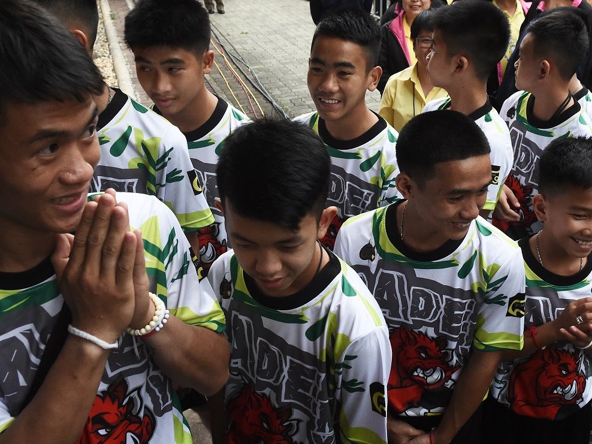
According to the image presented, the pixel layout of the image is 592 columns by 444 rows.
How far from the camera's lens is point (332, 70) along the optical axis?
2.85 m

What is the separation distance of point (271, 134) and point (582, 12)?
4.43m

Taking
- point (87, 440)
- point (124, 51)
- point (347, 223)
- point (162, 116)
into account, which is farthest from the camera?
point (124, 51)

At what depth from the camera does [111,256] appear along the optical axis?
1273 millimetres

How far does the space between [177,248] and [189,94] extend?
1495 mm

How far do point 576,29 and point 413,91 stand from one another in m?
1.18

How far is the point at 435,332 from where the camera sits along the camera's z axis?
2096 mm

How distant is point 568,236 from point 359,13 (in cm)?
176

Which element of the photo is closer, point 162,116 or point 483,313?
point 483,313

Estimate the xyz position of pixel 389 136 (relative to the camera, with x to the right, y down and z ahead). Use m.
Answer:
(0.45, -0.41, 2.78)

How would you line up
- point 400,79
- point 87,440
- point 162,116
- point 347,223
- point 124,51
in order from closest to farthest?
1. point 87,440
2. point 347,223
3. point 162,116
4. point 400,79
5. point 124,51

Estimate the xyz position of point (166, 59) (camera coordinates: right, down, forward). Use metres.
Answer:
(-0.62, -0.79, 2.92)

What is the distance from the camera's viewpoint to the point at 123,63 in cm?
1004

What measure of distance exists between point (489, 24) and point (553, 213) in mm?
1477

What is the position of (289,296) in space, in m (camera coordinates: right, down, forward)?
(-0.02, 0.22, 1.73)

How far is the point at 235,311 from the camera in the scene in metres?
1.91

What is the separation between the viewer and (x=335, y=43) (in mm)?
2864

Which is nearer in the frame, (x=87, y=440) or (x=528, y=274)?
(x=87, y=440)

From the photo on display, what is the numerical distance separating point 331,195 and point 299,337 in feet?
3.86

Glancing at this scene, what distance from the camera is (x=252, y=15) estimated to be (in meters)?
14.5

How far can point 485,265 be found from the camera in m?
2.02

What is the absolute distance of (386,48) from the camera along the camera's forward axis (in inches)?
208

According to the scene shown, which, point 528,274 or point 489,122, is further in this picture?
point 489,122
